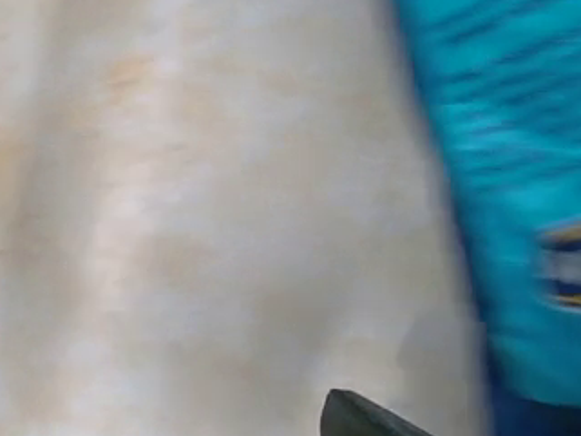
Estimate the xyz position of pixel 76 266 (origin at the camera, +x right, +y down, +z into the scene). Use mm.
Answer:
(-58, 13, 208)

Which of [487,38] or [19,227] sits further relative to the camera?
[19,227]

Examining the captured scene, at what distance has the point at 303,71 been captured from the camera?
18.7 cm

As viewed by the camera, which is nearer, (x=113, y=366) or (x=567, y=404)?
(x=567, y=404)

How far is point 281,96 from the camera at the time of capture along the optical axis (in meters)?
0.189

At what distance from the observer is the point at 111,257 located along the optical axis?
0.670 ft

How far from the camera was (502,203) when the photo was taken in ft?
0.499

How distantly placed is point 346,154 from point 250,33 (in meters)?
0.037

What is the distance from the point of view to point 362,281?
0.607ft

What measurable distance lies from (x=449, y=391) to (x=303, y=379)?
0.107 ft

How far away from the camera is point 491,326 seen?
158mm

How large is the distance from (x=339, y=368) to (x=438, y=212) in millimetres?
41

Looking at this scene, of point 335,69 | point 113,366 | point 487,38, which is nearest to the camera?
point 487,38

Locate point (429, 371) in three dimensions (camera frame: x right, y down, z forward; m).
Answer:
(0.030, 0.034, 0.181)

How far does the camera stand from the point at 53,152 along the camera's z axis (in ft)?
0.684

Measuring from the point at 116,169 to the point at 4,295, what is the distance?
0.053 metres

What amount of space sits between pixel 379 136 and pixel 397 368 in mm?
52

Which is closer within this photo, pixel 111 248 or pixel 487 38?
pixel 487 38

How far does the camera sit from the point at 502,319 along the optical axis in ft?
0.509

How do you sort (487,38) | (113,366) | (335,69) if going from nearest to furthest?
(487,38), (335,69), (113,366)

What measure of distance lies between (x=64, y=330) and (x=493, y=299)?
4.47 inches

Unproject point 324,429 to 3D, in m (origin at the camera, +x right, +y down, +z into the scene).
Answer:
(0.006, 0.040, 0.150)

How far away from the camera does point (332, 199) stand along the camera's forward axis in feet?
0.612
